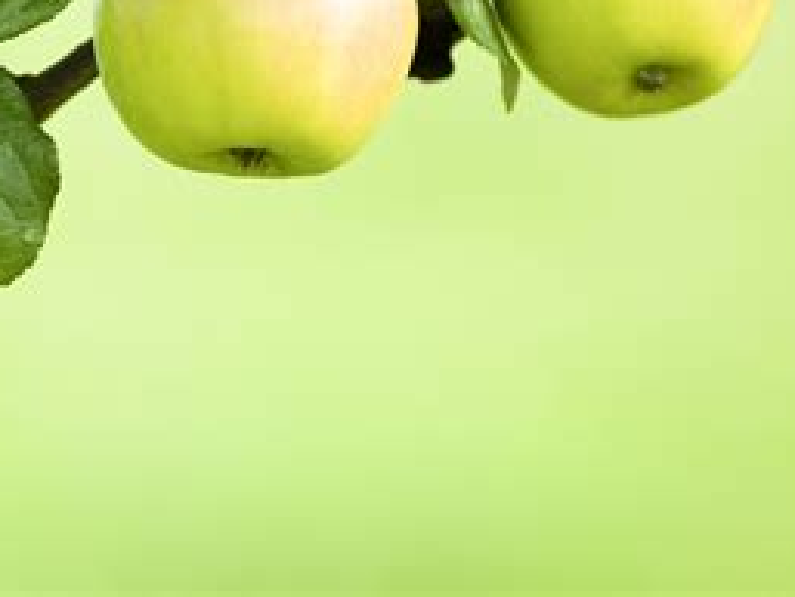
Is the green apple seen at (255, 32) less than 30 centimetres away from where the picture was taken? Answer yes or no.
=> no
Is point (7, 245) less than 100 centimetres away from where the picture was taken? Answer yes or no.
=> yes
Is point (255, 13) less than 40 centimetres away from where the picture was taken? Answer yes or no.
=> no
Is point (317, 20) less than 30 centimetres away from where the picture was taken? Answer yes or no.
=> no
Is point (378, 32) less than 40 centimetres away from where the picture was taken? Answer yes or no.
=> no
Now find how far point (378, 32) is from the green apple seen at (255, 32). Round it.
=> 3 centimetres
